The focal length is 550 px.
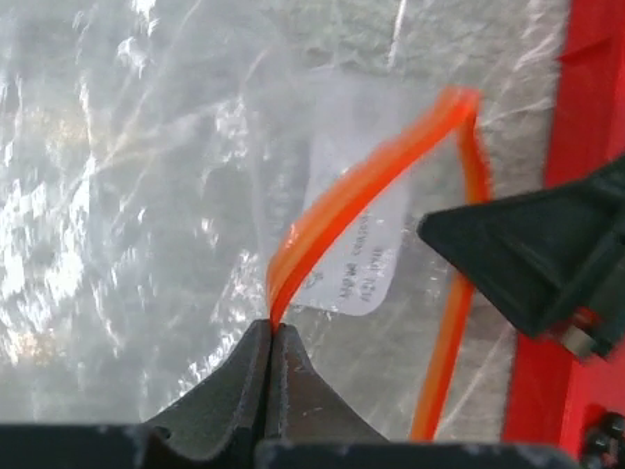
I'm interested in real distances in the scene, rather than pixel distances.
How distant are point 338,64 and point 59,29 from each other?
0.161 meters

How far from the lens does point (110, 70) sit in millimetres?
308

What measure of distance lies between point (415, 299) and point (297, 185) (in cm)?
10.9

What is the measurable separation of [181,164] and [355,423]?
0.261 meters

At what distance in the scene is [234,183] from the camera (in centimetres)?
32.8

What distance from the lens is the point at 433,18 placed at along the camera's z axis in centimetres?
36.1

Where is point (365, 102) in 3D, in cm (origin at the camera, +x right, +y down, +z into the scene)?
(3.3, -8.3, 34.9)

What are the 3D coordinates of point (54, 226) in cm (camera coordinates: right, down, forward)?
(-14.4, -0.5, 30.1)

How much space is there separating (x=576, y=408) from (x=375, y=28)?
258mm

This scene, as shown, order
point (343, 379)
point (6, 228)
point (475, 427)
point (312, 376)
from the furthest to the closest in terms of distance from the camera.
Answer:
point (475, 427) → point (343, 379) → point (6, 228) → point (312, 376)

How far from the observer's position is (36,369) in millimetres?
299

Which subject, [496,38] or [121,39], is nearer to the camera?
[121,39]

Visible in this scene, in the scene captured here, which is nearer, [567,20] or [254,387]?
[254,387]

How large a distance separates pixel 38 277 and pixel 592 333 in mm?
276

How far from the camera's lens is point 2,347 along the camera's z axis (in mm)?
294

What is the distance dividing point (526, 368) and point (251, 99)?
251 millimetres

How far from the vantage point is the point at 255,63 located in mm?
330

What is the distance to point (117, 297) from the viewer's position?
31.1 centimetres

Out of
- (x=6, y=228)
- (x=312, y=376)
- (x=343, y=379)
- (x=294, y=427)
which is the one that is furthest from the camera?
(x=343, y=379)

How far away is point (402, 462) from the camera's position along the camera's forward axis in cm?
3.1

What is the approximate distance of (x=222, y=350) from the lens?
1.075 feet

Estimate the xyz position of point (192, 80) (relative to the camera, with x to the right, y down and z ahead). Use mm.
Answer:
(-70, -89, 320)
